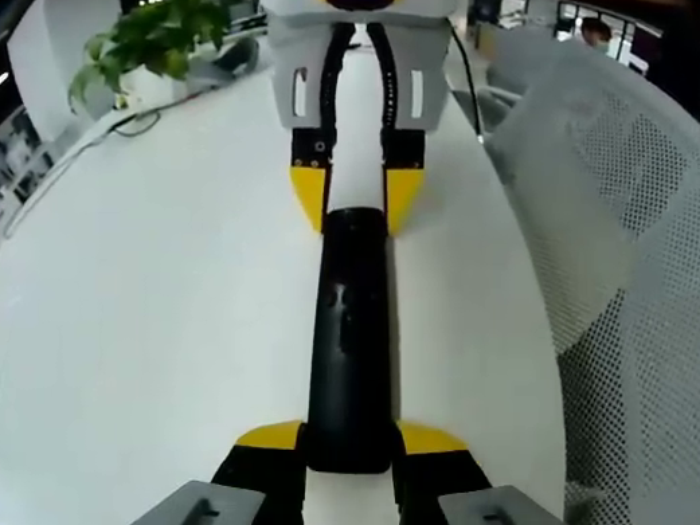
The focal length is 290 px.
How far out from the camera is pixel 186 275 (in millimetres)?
185

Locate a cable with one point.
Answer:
(470, 81)

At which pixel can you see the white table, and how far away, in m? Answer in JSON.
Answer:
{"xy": [148, 337], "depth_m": 0.157}

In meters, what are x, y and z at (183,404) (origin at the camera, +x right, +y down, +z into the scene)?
(-0.098, 0.082, 0.131)

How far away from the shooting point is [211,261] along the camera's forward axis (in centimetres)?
19.1

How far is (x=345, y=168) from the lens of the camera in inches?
9.46

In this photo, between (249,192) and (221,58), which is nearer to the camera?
(249,192)

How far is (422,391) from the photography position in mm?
131

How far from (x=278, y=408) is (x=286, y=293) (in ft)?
0.228

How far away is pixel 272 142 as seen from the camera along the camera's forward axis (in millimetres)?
280

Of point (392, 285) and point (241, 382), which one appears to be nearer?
point (241, 382)

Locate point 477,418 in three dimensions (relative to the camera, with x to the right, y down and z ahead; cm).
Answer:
(6.5, 7.9, 11.9)

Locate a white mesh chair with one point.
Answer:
(633, 271)

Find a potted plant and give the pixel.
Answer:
(156,36)

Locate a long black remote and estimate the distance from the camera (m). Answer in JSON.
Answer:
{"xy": [351, 322], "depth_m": 0.130}

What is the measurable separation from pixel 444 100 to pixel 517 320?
13.4cm

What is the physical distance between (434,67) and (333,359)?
0.156 m

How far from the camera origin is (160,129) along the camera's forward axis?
14.77 inches

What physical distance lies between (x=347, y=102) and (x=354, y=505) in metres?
0.398

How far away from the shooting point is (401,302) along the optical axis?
162 mm

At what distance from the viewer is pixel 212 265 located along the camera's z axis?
18.8cm
